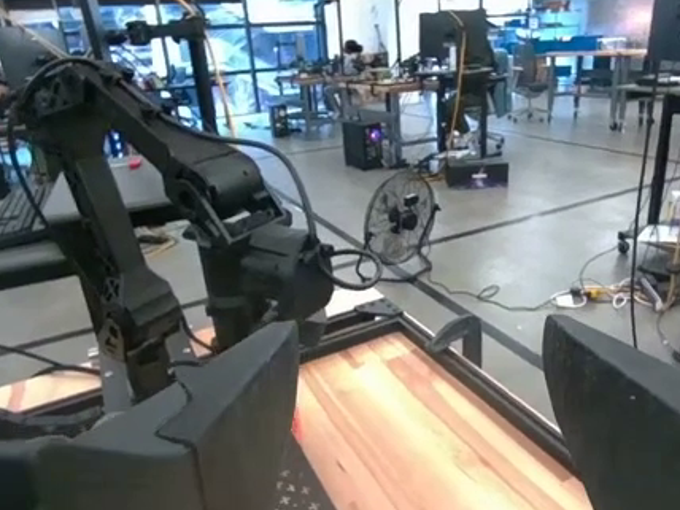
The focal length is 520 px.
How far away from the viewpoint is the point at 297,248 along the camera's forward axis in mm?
440

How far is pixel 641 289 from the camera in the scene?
2.584 metres

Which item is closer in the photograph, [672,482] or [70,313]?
[672,482]

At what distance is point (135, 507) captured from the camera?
0.167 feet

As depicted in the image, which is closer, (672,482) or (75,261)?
(672,482)

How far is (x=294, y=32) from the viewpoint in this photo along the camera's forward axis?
5368mm

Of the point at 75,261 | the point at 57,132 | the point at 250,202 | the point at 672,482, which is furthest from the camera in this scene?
the point at 75,261

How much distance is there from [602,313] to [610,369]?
8.684ft

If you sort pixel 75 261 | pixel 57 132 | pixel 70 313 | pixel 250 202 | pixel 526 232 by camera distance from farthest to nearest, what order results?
1. pixel 526 232
2. pixel 70 313
3. pixel 75 261
4. pixel 57 132
5. pixel 250 202

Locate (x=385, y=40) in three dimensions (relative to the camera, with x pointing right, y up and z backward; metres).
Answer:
(0.497, 2.318, -5.526)

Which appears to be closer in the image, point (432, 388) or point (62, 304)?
point (432, 388)

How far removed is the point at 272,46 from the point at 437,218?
9.183 feet

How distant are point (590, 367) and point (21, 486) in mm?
77

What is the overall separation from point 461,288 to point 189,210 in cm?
248.0

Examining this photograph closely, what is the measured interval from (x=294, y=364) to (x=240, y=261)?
0.375 metres

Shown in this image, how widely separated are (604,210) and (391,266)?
5.927 feet

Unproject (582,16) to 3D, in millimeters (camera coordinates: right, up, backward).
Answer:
(2469, 2428, -5036)

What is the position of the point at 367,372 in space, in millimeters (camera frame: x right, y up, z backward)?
(41, -166, -731)

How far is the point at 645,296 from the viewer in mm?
2511

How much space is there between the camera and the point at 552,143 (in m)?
5.617

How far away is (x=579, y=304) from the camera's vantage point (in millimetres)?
2507

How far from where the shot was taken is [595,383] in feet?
0.266

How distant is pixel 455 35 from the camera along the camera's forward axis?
4427 millimetres
